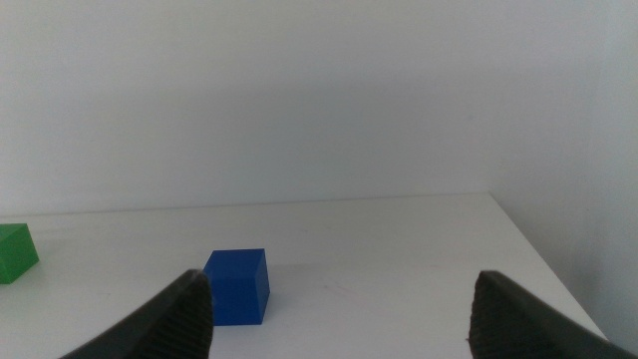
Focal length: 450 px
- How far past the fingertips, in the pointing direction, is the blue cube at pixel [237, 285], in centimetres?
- 23.6 centimetres from the fingertips.
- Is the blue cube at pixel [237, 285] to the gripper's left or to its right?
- Should be left.
